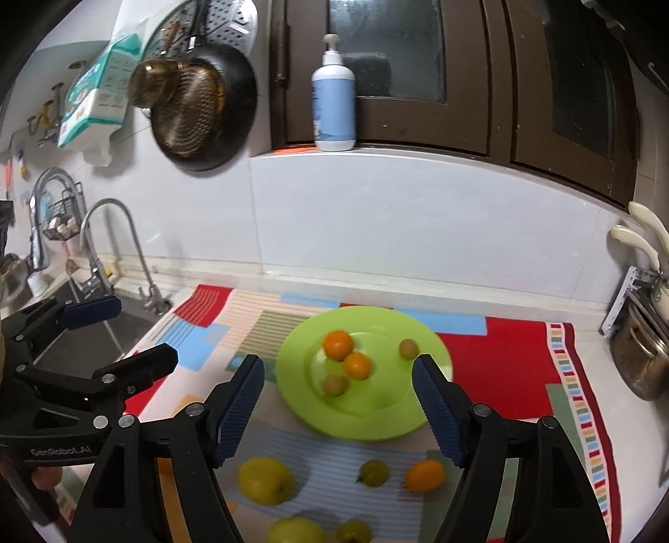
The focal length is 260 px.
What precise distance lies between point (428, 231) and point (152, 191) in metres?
0.533

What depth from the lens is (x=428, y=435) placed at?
0.767 feet

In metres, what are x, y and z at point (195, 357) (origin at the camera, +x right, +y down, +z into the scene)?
(-0.210, 0.104, 0.329)

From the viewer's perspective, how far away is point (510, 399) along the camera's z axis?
25.5cm

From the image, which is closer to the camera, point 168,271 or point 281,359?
point 281,359

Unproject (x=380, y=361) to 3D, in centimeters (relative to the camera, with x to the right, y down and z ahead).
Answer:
(5.5, 9.7, 32.4)

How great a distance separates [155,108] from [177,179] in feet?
0.497

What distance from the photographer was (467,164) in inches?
11.53

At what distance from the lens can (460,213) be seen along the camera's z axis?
325mm

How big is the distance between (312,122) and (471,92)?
0.862ft

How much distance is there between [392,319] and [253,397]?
0.303 meters

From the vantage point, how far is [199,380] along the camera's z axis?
295 millimetres

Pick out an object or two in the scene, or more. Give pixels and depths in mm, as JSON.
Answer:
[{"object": "green plate", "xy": [422, 334], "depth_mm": 346}, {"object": "small oval orange fruit", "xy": [424, 475], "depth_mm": 175}, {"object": "small green fruit", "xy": [374, 473], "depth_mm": 184}]

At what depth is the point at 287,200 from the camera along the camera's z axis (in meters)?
0.370

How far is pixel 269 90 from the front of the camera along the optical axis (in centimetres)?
33.0

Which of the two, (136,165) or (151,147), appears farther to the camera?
(136,165)

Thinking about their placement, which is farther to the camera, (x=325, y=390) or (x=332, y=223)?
(x=332, y=223)

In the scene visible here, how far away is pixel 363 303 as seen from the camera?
41.8 centimetres
